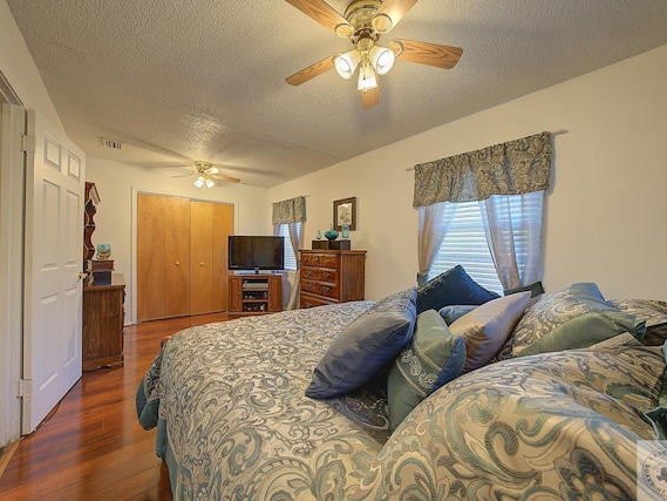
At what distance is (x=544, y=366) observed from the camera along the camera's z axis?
0.59 meters

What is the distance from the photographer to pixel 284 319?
191 cm

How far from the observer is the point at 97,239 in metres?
4.04

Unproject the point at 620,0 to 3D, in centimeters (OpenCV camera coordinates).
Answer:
(140, -122, 140)

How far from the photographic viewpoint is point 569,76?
6.63ft

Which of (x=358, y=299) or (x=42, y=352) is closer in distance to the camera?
(x=42, y=352)

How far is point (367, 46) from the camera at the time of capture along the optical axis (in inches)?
60.2

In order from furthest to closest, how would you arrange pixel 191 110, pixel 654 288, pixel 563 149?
pixel 191 110 > pixel 563 149 > pixel 654 288

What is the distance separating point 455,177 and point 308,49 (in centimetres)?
165

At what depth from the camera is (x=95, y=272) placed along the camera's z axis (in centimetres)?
299

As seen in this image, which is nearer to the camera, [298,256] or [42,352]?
[42,352]

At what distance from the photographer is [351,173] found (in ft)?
12.5

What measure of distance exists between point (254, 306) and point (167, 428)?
10.9ft

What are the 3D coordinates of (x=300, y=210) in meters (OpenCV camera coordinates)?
(-0.55, -0.66, 4.67)

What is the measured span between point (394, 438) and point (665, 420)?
436mm

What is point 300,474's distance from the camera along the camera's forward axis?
65 centimetres

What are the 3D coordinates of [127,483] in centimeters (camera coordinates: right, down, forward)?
(-105, 118, 142)

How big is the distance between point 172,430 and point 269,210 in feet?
15.6

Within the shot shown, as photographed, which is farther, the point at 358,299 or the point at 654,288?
the point at 358,299

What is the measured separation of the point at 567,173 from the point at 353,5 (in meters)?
1.86

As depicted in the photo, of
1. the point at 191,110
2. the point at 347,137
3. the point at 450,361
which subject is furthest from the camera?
the point at 347,137

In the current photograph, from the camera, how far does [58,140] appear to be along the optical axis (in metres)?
2.01

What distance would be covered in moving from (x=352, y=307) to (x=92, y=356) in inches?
99.5
